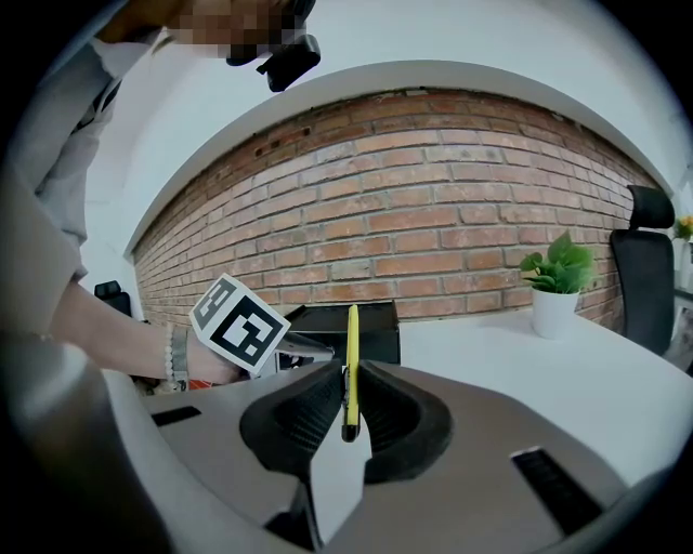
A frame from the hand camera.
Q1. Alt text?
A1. Gripper holding a thin yellow object at a white table

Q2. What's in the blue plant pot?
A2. The pot is white; it holds a leafy green plant

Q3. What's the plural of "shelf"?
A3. Shelves

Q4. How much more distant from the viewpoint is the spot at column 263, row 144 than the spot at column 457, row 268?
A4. Compared with the spot at column 457, row 268, the spot at column 263, row 144 is farther from the lens by 2.9in.

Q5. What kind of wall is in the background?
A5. A brick wall

